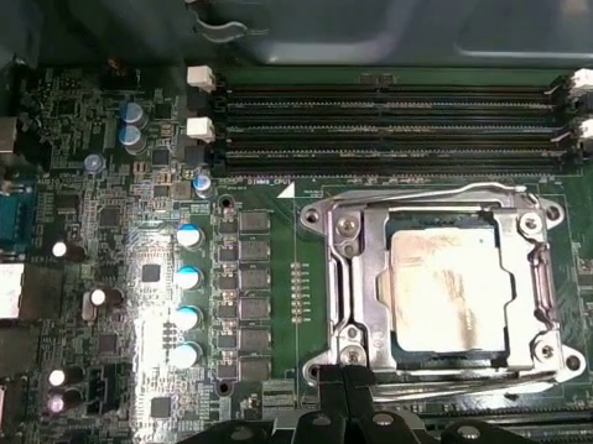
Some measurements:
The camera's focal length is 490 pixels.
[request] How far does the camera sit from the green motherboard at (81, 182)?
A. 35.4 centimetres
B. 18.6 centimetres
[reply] B
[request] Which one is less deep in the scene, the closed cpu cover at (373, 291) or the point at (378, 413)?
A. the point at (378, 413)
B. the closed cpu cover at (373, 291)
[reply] A
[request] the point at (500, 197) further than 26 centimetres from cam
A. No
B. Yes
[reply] A
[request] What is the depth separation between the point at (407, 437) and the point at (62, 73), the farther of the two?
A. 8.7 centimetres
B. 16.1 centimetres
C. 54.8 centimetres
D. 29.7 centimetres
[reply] A
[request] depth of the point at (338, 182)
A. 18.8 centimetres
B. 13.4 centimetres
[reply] A
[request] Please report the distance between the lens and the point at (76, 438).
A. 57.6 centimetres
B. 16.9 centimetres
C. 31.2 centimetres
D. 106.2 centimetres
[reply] B
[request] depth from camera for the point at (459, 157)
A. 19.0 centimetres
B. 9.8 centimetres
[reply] A
